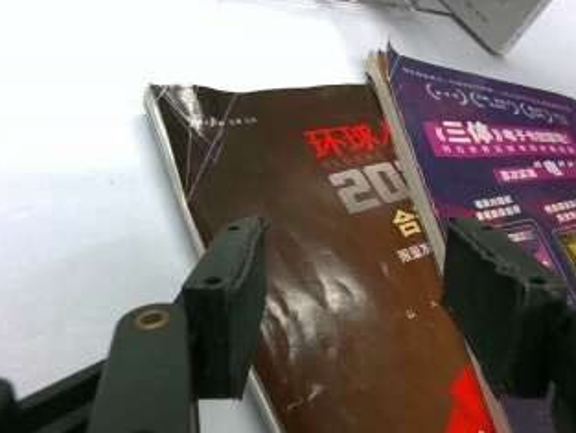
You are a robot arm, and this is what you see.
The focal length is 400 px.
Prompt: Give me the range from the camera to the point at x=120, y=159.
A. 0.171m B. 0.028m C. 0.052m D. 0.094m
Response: A

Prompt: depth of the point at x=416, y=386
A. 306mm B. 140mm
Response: B

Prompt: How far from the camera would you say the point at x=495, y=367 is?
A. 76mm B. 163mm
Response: A

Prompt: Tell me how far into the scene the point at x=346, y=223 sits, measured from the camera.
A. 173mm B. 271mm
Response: A

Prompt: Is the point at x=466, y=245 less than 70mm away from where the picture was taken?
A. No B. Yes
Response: A

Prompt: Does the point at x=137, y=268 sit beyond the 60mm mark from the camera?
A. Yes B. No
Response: A

